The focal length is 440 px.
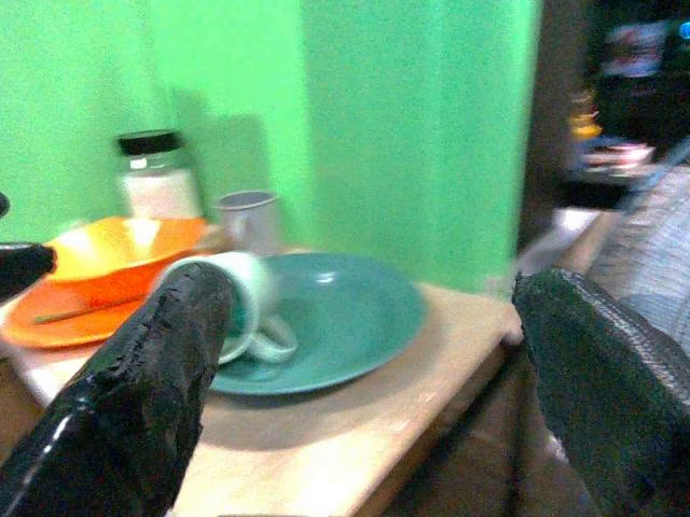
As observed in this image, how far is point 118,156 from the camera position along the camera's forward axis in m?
0.674

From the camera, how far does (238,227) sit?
507 mm

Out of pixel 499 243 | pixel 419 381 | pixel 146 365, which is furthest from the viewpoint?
pixel 499 243

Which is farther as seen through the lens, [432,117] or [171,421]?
[432,117]

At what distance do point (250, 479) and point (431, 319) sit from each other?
0.202 m

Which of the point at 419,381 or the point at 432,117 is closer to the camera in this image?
the point at 419,381

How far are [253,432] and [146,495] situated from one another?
22.5 centimetres

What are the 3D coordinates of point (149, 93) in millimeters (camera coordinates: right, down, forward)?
(-314, -260, 682)

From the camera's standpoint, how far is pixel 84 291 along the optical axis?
0.422 m

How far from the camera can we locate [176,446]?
70mm

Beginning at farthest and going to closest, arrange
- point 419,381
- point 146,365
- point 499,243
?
point 499,243 > point 419,381 > point 146,365

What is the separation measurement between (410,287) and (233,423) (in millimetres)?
186

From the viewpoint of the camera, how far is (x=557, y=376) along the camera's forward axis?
0.274 feet

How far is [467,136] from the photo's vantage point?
37.3 cm

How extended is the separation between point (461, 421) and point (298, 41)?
0.419 metres

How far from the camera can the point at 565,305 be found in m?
0.081

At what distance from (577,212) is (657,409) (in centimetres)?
64.7

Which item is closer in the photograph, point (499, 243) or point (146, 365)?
point (146, 365)

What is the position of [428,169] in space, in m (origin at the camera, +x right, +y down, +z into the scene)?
(0.076, -0.082, 0.408)

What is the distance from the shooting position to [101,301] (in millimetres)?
444

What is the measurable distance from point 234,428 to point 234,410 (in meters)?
0.016

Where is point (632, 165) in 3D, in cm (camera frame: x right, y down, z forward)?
(57.5, -18.7, 87.6)

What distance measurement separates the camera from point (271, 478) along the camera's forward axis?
0.242 m
